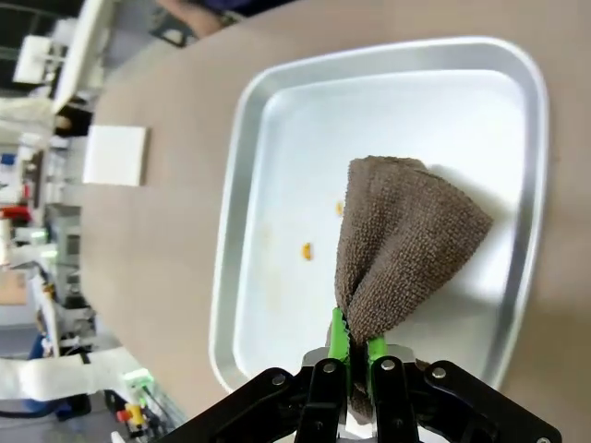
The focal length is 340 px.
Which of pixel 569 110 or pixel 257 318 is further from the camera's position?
pixel 257 318

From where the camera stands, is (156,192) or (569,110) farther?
(156,192)

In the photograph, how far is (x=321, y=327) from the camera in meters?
0.299

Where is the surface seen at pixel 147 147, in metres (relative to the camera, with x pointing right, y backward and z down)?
(-0.255, -0.552, -0.150)

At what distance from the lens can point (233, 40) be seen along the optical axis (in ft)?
1.310

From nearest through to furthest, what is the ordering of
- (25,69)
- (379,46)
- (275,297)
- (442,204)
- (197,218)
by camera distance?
(442,204) < (379,46) < (275,297) < (197,218) < (25,69)

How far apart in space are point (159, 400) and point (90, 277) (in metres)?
0.377

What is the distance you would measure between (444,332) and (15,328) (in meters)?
5.774

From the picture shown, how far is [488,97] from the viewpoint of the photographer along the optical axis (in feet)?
0.656

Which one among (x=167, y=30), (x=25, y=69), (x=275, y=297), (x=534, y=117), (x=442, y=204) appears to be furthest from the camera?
(x=25, y=69)

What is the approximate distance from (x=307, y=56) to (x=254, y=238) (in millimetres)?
200

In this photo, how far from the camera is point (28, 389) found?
0.571 meters

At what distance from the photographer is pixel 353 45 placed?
27.8 cm

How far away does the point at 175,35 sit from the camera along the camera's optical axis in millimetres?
1850

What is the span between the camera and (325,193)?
0.980 ft

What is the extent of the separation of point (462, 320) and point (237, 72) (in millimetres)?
369

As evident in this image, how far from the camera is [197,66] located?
45.4cm

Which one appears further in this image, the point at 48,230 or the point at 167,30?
the point at 48,230

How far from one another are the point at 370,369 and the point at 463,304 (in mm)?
151

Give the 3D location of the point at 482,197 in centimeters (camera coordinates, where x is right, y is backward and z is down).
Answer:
(13.3, -20.7, -2.4)

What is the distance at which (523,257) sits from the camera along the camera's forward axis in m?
0.186

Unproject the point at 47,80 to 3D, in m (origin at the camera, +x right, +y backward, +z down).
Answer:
(-3.343, -3.438, -2.075)

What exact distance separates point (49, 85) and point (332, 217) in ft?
16.256
